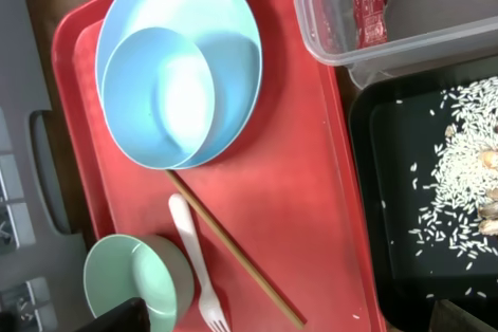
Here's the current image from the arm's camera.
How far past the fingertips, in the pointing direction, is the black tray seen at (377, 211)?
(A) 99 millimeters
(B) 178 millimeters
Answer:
(B) 178 millimeters
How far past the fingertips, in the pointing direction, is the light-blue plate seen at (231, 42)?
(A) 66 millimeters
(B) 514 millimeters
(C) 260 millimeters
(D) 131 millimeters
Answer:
(C) 260 millimeters
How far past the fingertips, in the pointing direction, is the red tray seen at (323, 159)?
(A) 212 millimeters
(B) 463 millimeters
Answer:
(A) 212 millimeters
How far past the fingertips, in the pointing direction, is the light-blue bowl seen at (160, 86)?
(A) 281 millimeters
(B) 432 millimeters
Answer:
(A) 281 millimeters
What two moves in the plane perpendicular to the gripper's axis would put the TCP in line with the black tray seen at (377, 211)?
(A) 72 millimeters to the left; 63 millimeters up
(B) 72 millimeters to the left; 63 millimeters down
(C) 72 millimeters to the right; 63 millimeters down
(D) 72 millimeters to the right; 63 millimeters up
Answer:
(C) 72 millimeters to the right; 63 millimeters down
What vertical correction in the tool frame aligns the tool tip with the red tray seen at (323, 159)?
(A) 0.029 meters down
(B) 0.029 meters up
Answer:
(A) 0.029 meters down
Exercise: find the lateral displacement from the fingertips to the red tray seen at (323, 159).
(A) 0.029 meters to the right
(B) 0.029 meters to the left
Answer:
(A) 0.029 meters to the right
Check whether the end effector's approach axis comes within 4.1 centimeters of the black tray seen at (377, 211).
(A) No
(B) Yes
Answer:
(A) No
